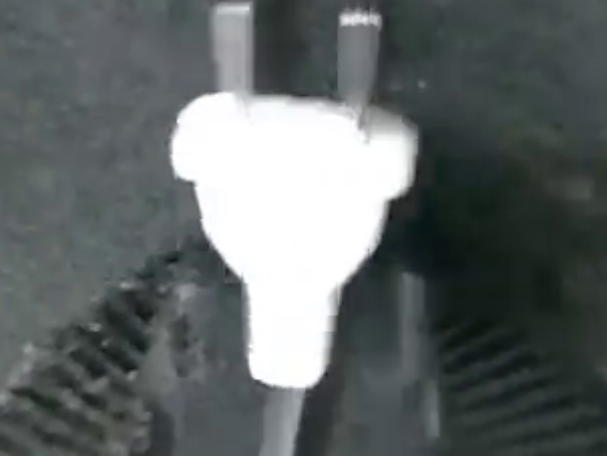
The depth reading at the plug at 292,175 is eleven centimetres.
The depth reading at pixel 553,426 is ten centimetres.
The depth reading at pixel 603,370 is fourteen centimetres.
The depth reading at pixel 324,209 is eleven centimetres.
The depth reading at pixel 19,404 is ten centimetres.
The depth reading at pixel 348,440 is sixteen centimetres.
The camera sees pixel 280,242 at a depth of eleven centimetres.
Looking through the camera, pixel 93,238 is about thirteen centimetres away.
